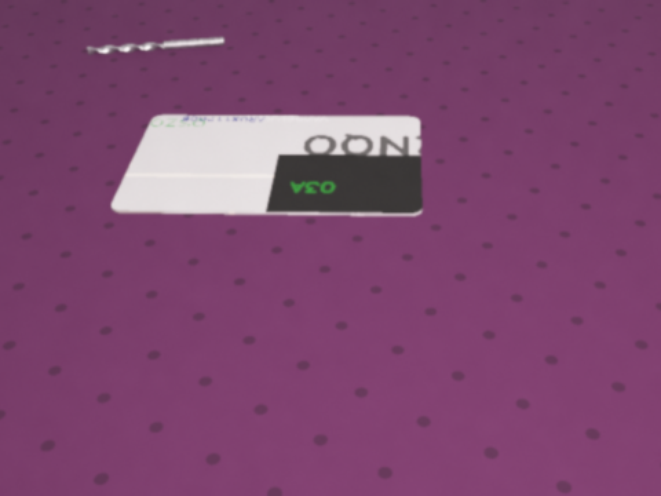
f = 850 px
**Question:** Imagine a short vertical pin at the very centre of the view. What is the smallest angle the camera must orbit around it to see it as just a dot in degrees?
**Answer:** 53

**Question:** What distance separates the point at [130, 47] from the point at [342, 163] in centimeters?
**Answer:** 11.4

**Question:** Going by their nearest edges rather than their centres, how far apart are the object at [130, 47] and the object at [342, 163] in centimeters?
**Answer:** 5.2

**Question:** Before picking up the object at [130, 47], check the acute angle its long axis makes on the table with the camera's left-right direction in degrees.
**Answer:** 7

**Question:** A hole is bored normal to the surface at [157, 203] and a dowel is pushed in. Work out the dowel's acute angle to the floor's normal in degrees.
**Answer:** 1

